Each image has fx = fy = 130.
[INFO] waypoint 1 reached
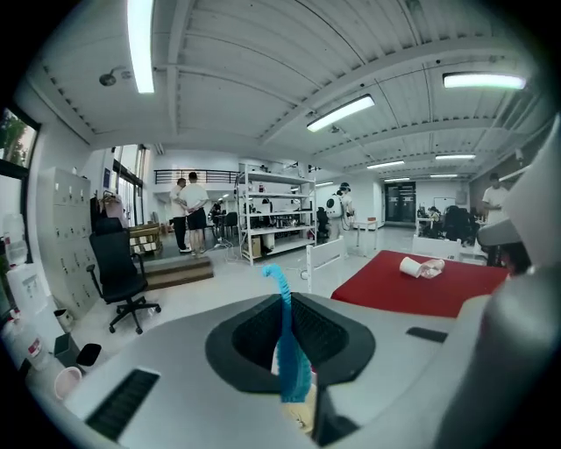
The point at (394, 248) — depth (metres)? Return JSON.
{"estimate_m": 2.90}
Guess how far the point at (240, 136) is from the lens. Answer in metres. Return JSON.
{"estimate_m": 2.62}
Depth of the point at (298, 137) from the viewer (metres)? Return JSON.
{"estimate_m": 2.87}
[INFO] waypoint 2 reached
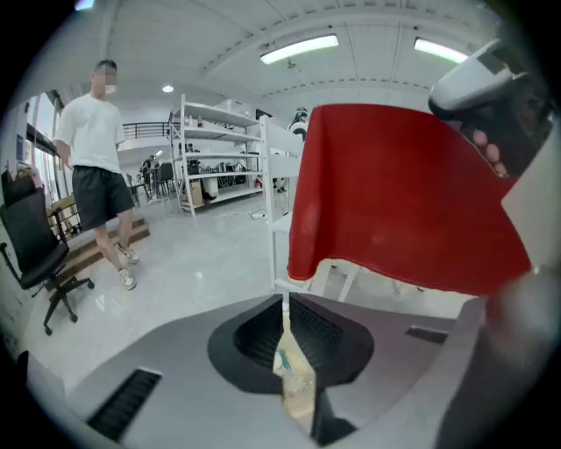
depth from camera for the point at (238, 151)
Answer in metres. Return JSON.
{"estimate_m": 2.69}
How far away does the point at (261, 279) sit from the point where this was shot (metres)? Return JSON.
{"estimate_m": 0.86}
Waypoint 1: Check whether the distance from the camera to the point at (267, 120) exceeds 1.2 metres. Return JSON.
{"estimate": true}
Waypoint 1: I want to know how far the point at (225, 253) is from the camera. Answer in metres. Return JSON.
{"estimate_m": 2.77}
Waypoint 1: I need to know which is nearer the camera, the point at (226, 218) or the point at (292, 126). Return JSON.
{"estimate": "point at (292, 126)"}
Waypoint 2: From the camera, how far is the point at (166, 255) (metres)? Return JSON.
{"estimate_m": 1.00}
